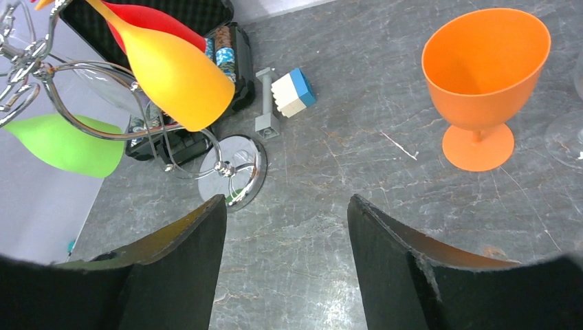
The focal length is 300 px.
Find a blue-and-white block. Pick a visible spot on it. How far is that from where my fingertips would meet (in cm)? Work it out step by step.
Where the fingertips would meet: at (286, 199), depth ≈ 15.0 cm
Blue-and-white block: at (294, 97), depth ≈ 49.4 cm
Ahead = object depth - fingertip depth = 49.4 - 15.0 = 34.4 cm
Right of the fingertips ≈ 0.9 cm
Down from the fingertips ≈ -13.0 cm
Straight-line distance = √(ahead² + right² + down²) = √(34.4² + 0.9² + (-13.0)²) = 36.8 cm
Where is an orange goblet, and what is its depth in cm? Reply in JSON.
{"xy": [487, 51], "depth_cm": 26.7}
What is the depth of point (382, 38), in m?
0.490
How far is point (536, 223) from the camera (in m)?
0.302
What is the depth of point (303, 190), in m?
0.456
